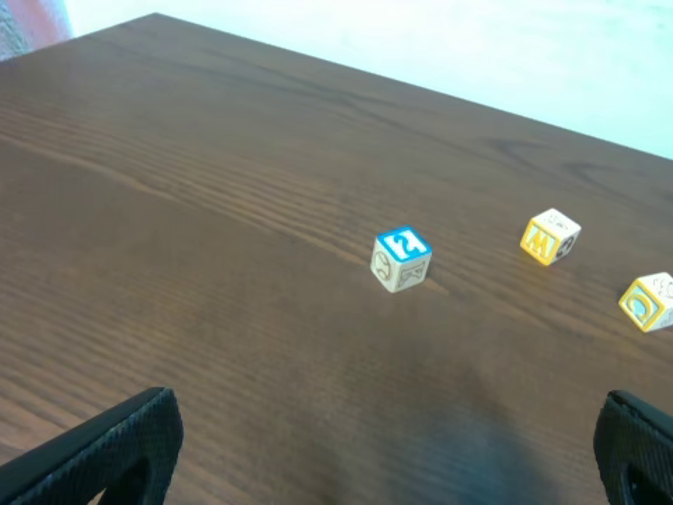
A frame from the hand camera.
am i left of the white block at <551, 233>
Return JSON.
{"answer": true}
